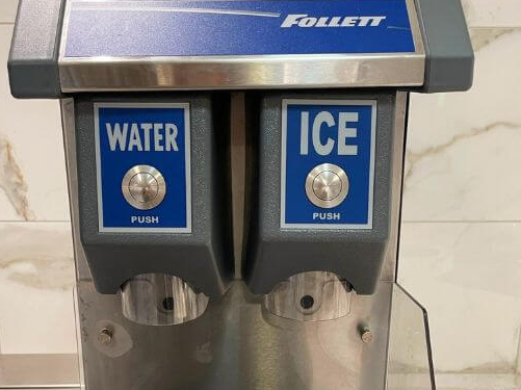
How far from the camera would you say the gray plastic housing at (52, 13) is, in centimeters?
I'd estimate 71.8 cm.

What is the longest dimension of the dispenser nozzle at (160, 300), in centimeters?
7.7 cm end to end.

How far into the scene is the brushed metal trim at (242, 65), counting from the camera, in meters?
Maybe 0.693 m.

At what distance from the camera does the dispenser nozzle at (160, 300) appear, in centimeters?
Roughly 76.3 cm from the viewpoint.

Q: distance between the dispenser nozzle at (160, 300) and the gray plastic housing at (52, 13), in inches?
Looks like 10.1 in.

